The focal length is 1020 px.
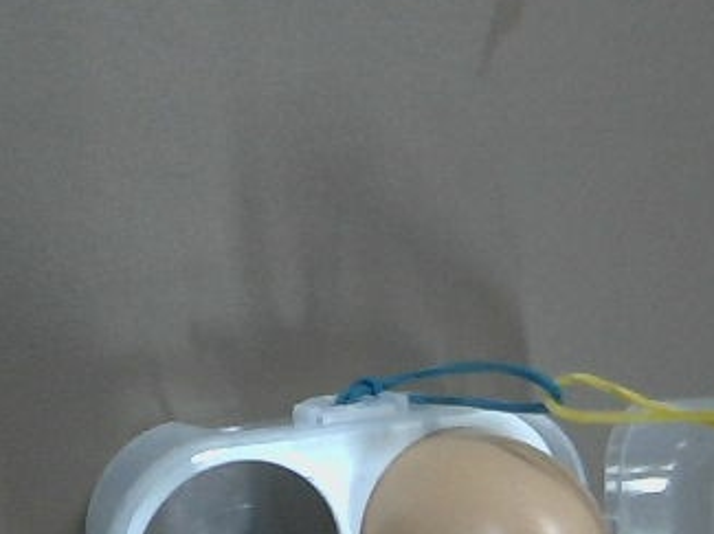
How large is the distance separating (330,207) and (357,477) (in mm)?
65

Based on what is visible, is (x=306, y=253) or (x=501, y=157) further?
(x=501, y=157)

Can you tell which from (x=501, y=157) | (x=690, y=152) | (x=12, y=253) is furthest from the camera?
(x=690, y=152)

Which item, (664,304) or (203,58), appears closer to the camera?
(203,58)

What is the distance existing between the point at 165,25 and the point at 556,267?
0.11 m

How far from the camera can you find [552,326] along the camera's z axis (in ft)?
0.84

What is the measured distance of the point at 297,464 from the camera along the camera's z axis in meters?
0.19

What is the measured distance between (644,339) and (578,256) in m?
0.03

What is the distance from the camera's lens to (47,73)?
0.21 metres

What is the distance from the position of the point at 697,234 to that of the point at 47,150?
0.17 metres

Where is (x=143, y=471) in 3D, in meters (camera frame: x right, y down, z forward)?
(-0.042, 0.041, 0.200)

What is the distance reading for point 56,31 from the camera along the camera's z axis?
0.21 metres

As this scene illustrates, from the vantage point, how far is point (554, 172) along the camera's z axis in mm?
259

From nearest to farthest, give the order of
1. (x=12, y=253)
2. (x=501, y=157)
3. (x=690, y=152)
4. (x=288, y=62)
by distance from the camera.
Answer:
1. (x=12, y=253)
2. (x=288, y=62)
3. (x=501, y=157)
4. (x=690, y=152)

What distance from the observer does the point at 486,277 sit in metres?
0.25

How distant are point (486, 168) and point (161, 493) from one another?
11.5cm

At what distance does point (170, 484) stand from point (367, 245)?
79mm

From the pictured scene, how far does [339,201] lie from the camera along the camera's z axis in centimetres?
23.4

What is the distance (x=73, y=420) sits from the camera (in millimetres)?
208

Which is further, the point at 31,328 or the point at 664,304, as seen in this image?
the point at 664,304

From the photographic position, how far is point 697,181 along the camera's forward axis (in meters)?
0.28

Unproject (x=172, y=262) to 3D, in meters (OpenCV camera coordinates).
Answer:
(-0.040, -0.001, 0.217)

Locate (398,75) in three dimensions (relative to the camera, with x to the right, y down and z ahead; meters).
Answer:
(0.010, -0.045, 0.241)
